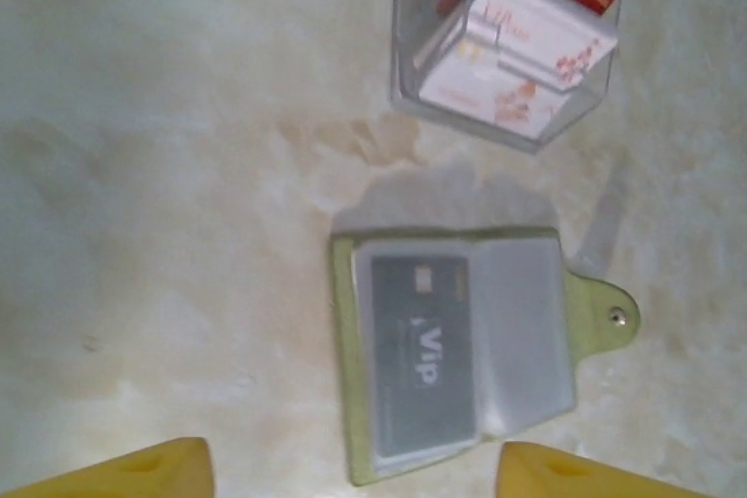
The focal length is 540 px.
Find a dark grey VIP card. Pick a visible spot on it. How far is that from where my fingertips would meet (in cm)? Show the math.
Where the fingertips would meet: at (354, 466), depth ≈ 9.4 cm
Dark grey VIP card: at (423, 379), depth ≈ 23.7 cm
Ahead = object depth - fingertip depth = 23.7 - 9.4 = 14.3 cm
Right of the fingertips ≈ 3.2 cm
Down from the fingertips ≈ 1.3 cm
Total distance = sqrt(ahead^2 + right^2 + down^2) = sqrt(14.3^2 + 3.2^2 + 1.3^2) = 14.7 cm
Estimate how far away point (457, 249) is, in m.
0.25
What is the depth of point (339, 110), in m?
0.24
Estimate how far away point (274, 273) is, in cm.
21.3
